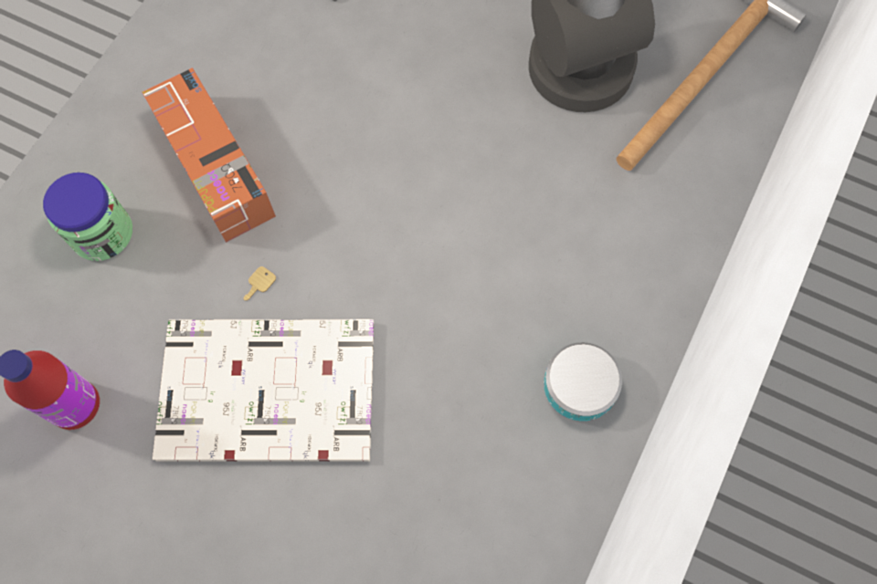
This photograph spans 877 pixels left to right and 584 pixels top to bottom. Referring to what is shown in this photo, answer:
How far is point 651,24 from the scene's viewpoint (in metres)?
1.085

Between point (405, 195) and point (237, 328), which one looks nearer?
point (237, 328)

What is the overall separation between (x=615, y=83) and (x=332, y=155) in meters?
0.370

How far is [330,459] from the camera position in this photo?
1023mm

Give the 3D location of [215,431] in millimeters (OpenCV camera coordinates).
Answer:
(-250, 156, 1027)

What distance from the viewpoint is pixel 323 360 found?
105.5 cm

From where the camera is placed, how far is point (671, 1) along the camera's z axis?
49.15 inches

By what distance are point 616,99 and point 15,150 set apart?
1.461 m

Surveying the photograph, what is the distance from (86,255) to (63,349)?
0.115 metres

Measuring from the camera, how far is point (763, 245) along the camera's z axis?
83.8cm

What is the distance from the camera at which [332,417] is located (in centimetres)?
103.1

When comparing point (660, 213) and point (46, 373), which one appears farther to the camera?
point (660, 213)

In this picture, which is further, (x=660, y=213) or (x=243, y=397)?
(x=660, y=213)

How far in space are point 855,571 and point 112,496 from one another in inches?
53.60

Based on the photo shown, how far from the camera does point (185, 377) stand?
1.050m

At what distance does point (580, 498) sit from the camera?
3.308 feet

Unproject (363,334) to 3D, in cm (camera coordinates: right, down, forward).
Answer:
(-8.8, 4.9, 106.7)

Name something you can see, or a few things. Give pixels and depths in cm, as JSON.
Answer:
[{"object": "key", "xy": [260, 281], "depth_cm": 110.2}, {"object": "book", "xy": [266, 391], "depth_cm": 104.3}]
